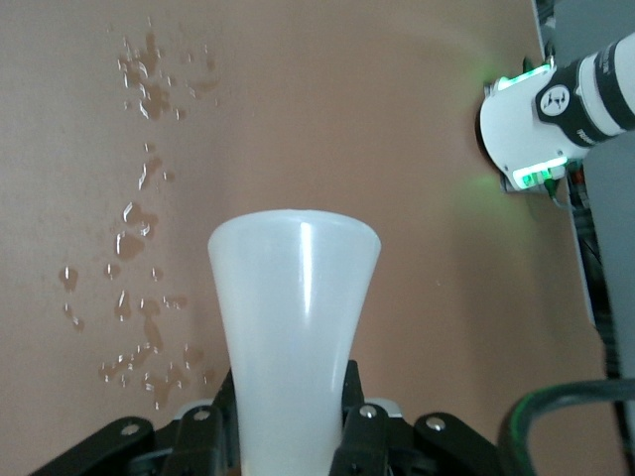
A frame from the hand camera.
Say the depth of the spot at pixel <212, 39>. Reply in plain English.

From the lens, the spot at pixel <212, 39> is about 409mm away.

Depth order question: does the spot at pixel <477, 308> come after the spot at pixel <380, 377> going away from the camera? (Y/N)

Y

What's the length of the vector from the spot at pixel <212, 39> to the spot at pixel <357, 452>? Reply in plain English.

The segment joining the spot at pixel <212, 39> and the spot at pixel <357, 452> has a length of 432mm.

